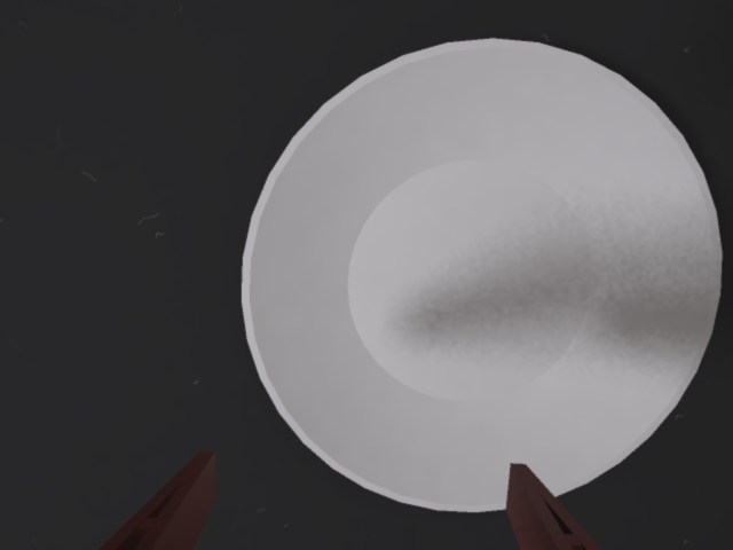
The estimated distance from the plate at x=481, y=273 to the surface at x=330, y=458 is 0.098 m.
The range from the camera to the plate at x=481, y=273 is 0.202 m.
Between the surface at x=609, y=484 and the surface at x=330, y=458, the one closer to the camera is the surface at x=330, y=458.
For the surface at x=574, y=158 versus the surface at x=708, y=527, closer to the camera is the surface at x=574, y=158.
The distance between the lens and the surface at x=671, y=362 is 0.193 m.
